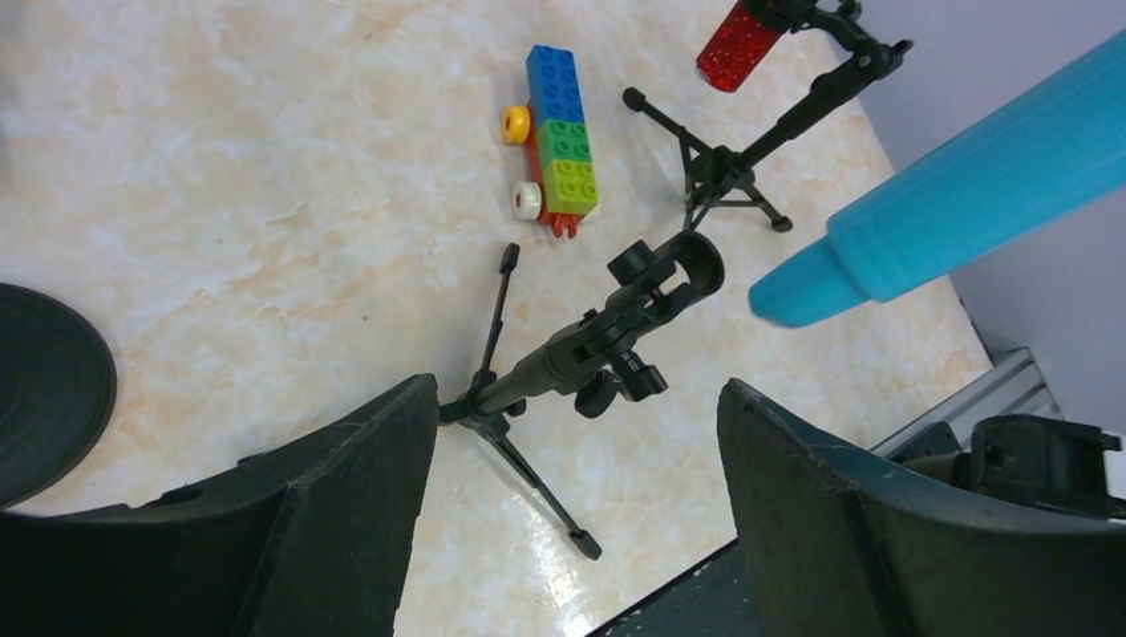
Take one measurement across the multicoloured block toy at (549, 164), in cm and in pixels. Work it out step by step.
Physical size ~ 14.0 cm
Edge pixels: (533, 48), (560, 235)
Size in pixels = sqrt((560 - 533)**2 + (235 - 48)**2) = 189 px
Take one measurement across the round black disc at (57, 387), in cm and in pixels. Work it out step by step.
Physical size ~ 8.6 cm
Edge pixels: (57, 301), (57, 479)
Size in pixels = 479 - 301 = 178 px
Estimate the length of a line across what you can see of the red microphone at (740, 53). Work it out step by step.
Physical size ~ 3.6 cm
Edge pixels: (714, 33), (755, 65)
Size in pixels = sqrt((755 - 714)**2 + (65 - 33)**2) = 52 px
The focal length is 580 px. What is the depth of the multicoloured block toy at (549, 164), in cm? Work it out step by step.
Depth = focal length * physical size / size in pixels = 580 * 14.0 / 189 = 43.0 cm
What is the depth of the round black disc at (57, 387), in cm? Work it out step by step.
Depth = focal length * physical size / size in pixels = 580 * 8.6 / 178 = 28.0 cm
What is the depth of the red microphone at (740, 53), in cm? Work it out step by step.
Depth = focal length * physical size / size in pixels = 580 * 3.6 / 52 = 40.2 cm
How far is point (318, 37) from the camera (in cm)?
39.7
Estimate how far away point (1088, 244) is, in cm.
59.4
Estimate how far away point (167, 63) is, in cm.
34.8
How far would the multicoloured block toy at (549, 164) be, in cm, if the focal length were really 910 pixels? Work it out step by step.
Depth = focal length * physical size / size in pixels = 910 * 14.0 / 189 = 67.4 cm
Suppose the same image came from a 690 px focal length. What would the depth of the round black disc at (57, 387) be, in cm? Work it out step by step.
Depth = focal length * physical size / size in pixels = 690 * 8.6 / 178 = 33.3 cm
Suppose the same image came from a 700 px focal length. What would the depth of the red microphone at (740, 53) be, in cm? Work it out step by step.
Depth = focal length * physical size / size in pixels = 700 * 3.6 / 52 = 48.5 cm
